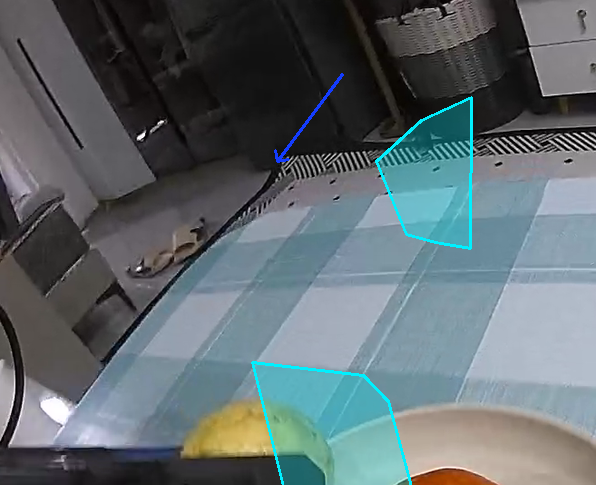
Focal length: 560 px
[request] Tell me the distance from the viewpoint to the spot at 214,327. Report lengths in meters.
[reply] 0.41 m
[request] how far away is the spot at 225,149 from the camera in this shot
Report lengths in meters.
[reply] 2.50 m
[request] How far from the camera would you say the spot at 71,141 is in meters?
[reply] 3.05 m
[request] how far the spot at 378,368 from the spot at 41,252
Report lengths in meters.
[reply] 1.47 m
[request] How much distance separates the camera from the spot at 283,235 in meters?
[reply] 0.49 m
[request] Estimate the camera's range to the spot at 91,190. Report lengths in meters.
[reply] 3.28 m
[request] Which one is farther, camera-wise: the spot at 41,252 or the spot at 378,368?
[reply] the spot at 41,252
